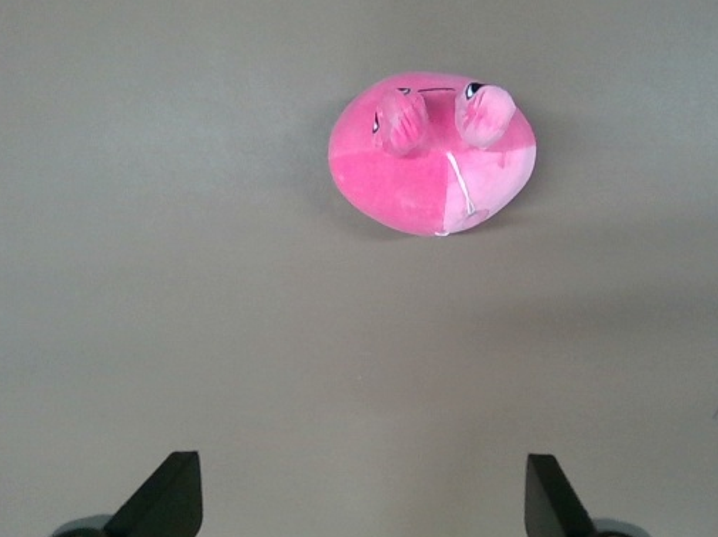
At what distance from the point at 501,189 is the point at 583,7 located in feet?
0.76

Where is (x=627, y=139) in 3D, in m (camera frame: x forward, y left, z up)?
(0.559, -0.281, 0.135)

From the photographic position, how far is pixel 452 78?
18.33 inches

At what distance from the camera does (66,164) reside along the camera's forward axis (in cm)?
63.0

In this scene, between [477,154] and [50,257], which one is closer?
[477,154]

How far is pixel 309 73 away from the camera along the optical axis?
1.916ft

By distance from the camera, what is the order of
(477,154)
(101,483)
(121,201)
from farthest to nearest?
(101,483) > (121,201) > (477,154)

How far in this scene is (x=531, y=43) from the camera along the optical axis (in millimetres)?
553

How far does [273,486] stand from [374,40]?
0.53m

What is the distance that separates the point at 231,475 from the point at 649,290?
534mm

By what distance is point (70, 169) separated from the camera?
0.63 metres

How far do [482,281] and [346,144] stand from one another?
0.22 meters

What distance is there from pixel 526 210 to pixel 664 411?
28.4 cm

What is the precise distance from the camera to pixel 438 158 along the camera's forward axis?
0.45 meters

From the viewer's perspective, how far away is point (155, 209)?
0.63 m

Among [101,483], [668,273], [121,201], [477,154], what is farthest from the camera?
[101,483]

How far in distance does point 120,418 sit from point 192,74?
0.41 metres

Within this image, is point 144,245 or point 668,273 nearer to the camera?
point 668,273

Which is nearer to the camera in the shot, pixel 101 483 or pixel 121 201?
pixel 121 201

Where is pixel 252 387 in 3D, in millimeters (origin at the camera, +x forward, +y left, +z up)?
(653, 124, -139)

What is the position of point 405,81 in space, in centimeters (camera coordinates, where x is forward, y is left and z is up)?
(47.5, -4.1, 16.1)

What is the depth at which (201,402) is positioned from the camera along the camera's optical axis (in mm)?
664

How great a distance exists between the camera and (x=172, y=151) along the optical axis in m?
0.61
